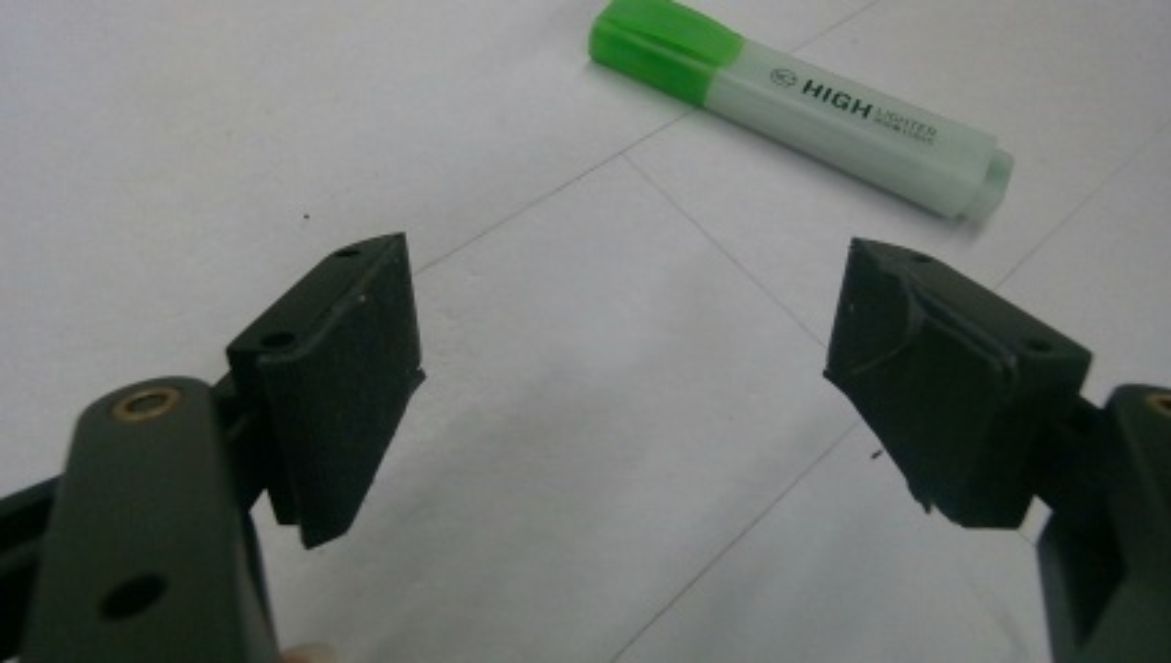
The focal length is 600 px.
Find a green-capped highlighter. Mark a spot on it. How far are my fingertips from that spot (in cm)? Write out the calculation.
Where the fingertips would meet: at (612, 305), depth ≈ 10.8 cm
Green-capped highlighter: at (932, 158), depth ≈ 15.3 cm
Forward = object depth - fingertip depth = 15.3 - 10.8 = 4.5 cm
Right of the fingertips ≈ 8.4 cm
Down from the fingertips ≈ -4.0 cm
Total distance = √(forward² + right² + down²) = √(4.5² + 8.4² + (-4.0)²) = 10.3 cm
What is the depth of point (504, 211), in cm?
15.6
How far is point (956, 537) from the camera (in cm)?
12.5
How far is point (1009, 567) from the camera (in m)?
0.123
